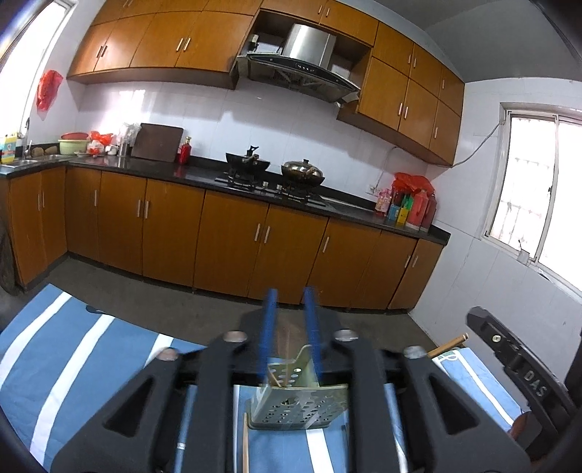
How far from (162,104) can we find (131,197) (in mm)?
909

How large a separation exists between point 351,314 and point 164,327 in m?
1.36

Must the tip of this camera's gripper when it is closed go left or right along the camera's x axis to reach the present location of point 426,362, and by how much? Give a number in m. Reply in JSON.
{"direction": "right", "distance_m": 0.050}

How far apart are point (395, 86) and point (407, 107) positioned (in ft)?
0.64

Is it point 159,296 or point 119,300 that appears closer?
point 119,300

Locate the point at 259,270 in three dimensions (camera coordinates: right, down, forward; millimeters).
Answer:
(-198, 221, 1419)

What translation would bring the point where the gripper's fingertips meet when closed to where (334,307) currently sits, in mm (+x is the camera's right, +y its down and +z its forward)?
(349, 519, 1541)

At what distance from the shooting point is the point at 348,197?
6.353 feet

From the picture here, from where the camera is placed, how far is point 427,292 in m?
1.75

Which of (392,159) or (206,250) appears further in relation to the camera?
(392,159)

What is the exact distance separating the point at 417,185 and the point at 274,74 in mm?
1524

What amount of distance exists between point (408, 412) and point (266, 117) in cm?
186.8

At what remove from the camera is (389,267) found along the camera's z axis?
160.1cm

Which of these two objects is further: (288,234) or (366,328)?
(366,328)

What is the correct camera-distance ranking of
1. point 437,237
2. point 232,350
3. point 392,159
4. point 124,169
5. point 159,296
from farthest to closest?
point 392,159 → point 437,237 → point 159,296 → point 124,169 → point 232,350

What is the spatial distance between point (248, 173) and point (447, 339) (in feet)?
6.64

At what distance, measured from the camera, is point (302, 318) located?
150.2 cm

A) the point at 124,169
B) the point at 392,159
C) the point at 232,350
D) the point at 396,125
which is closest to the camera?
the point at 232,350

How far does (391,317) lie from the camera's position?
1781 mm

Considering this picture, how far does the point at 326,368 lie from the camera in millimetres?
66

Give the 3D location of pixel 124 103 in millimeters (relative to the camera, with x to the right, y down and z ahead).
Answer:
(-1457, -1169, 1299)

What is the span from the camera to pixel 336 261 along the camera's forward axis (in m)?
1.50

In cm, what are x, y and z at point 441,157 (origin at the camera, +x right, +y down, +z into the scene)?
(135.2, -70.3, 159.2)

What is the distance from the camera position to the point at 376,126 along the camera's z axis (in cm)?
153.8

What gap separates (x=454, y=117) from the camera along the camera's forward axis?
1.47 m

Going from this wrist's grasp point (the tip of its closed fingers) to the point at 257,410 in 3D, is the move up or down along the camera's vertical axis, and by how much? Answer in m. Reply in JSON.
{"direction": "down", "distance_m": 0.181}

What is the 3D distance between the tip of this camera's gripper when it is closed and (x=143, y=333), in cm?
35.7
